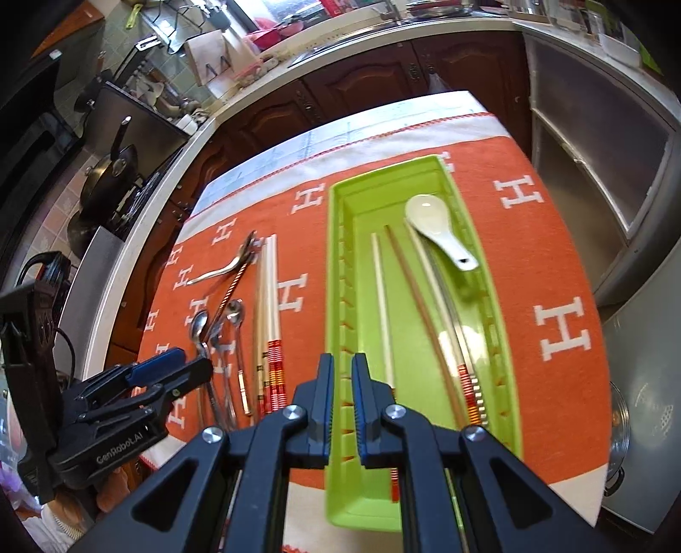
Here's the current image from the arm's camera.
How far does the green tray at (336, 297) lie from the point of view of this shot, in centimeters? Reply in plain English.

Relative to the camera, the green tray at (336, 297) sits at a depth of 20 cm.

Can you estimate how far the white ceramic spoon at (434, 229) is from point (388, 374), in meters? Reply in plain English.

In the real scene, point (388, 374) and the white ceramic spoon at (434, 229) are separated by 0.13 m, point to point.

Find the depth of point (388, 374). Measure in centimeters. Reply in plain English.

Point (388, 374) is at a depth of 19 cm.

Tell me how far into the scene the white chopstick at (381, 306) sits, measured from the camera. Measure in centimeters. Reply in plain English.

The range from the camera to the white chopstick at (381, 306) is 22 cm.

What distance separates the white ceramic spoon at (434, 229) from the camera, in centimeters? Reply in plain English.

The white ceramic spoon at (434, 229) lies at roughly 22 cm from the camera.

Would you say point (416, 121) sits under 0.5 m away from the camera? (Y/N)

Y.

